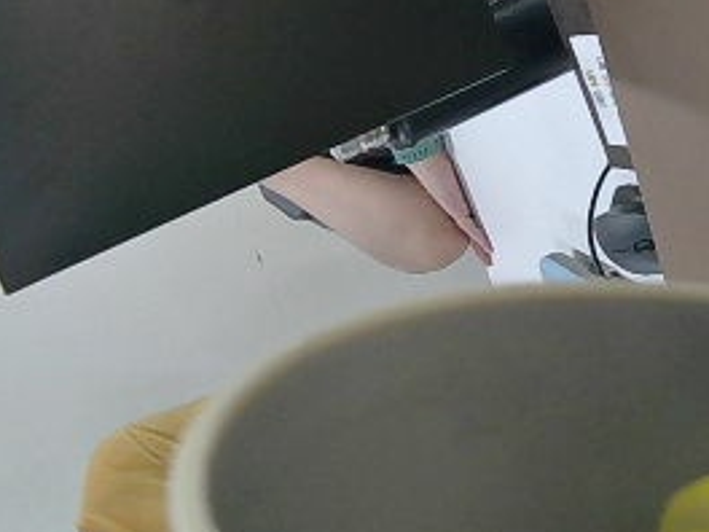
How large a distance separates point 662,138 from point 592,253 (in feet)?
1.54

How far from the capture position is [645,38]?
2.084 ft

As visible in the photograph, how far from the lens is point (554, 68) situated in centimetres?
88.9

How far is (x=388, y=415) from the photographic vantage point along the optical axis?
0.14 m

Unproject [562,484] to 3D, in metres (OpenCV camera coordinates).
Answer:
(0.024, 0.026, 0.146)

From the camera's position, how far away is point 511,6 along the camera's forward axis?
879mm

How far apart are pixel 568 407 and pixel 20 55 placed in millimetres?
576

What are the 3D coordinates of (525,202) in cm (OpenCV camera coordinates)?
(17.6, -6.5, 127.2)

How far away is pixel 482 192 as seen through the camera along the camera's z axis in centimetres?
139.7

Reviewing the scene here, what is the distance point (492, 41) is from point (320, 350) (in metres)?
0.63

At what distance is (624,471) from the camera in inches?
5.75

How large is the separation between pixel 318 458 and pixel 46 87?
1.889ft

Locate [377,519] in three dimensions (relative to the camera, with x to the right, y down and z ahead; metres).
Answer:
(0.003, 0.027, 0.138)

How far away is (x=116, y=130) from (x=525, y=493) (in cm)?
56.7

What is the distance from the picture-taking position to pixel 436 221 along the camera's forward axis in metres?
1.48

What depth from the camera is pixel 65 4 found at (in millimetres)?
676

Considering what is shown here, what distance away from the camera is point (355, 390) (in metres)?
0.14

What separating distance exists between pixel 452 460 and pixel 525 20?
0.76m
